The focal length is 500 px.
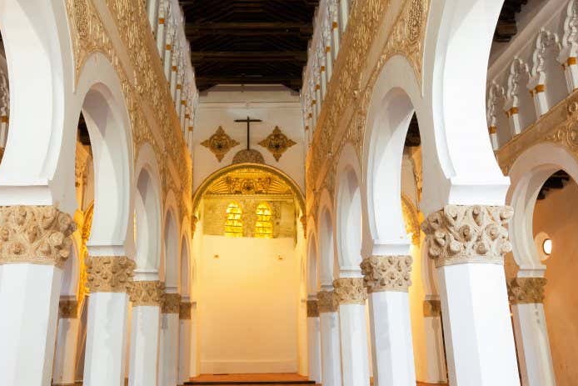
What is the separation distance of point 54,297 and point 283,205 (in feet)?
52.4

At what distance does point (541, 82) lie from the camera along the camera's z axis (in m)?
8.65

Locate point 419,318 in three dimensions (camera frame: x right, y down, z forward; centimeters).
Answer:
(382, 376, 1507)

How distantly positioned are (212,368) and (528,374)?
11648 mm

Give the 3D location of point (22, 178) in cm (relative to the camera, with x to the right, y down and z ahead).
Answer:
(-212, -11, 380)

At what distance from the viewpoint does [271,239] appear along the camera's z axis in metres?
19.3

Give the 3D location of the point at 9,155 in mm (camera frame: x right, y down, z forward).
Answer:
(-2264, -299, 3866)

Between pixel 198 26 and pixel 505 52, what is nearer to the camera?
pixel 505 52

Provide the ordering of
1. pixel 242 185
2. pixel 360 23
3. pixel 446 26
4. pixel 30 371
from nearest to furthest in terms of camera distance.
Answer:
pixel 30 371 < pixel 446 26 < pixel 360 23 < pixel 242 185

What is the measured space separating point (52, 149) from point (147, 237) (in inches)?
195

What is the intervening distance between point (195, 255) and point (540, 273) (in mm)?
10674

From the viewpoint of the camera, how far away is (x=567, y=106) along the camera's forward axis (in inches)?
308

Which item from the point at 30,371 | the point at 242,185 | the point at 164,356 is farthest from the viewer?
the point at 242,185

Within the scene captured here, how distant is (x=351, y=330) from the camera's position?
26.9 ft

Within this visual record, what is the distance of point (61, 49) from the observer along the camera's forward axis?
4153 millimetres

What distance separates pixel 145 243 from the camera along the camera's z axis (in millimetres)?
8665

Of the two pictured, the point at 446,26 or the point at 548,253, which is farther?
the point at 548,253

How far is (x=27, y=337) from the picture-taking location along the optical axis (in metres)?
3.51

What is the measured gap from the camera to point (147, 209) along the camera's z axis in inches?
347

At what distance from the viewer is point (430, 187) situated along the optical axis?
14.8ft

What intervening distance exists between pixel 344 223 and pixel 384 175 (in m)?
2.75

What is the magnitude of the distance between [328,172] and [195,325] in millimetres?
8698

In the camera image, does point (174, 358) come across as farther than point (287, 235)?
No
